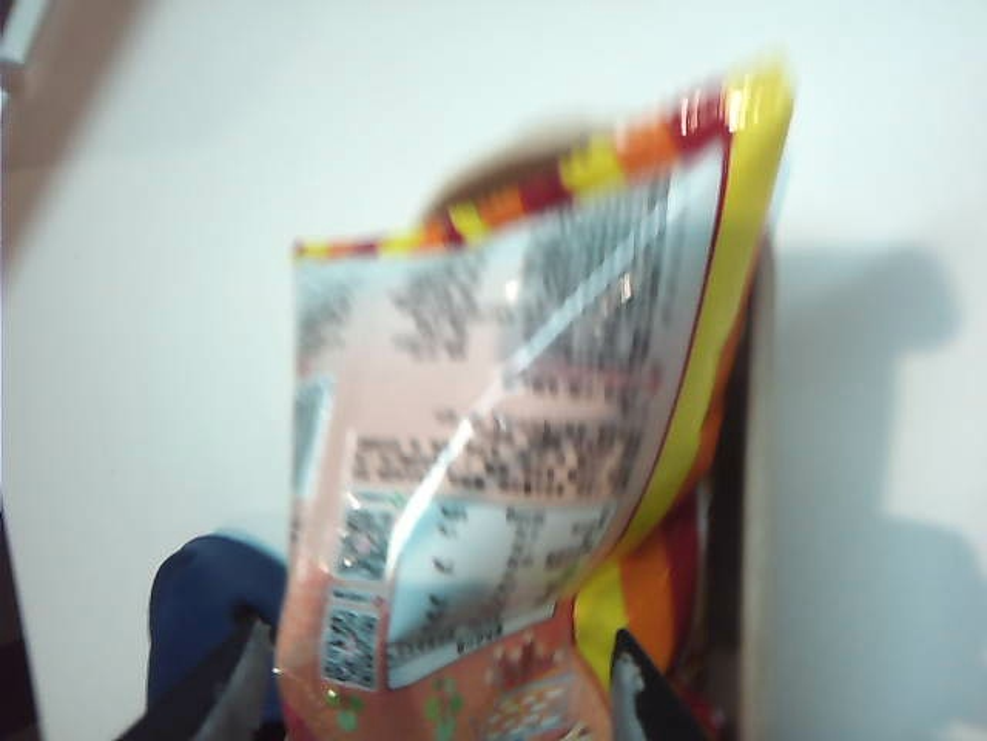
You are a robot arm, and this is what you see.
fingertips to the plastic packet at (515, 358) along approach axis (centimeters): 4.6
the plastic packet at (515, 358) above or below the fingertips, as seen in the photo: above
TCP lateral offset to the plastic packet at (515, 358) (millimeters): 10 to the right
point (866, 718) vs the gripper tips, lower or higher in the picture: lower
